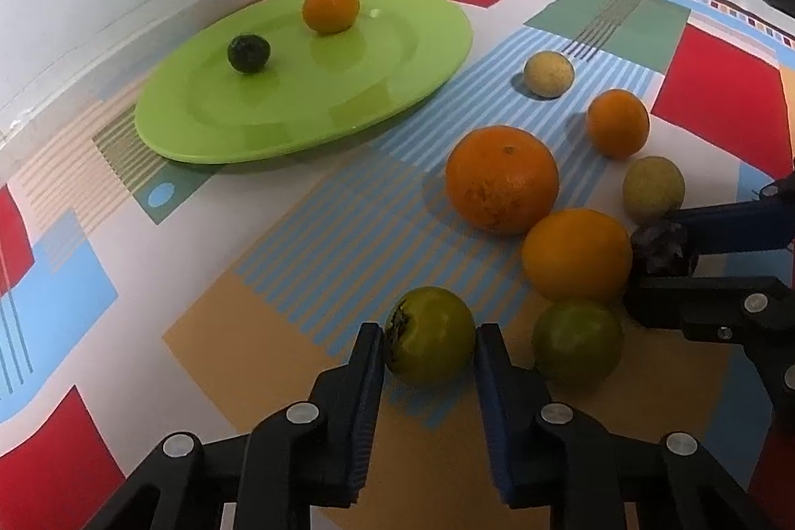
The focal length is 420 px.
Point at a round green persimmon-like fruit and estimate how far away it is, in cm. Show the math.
Location: (431, 334)
Endpoints: (426, 286), (434, 384)
Apparent span = √((434 − 426)² + (384 − 286)²) = 98 px
Actual span ≈ 2.8 cm
Depth = focal length × actual span ÷ apparent span = 420 × 2.8 ÷ 98 = 12.0 cm
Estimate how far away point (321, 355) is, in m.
0.134
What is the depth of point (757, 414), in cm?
10.5
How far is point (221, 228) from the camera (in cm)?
17.0
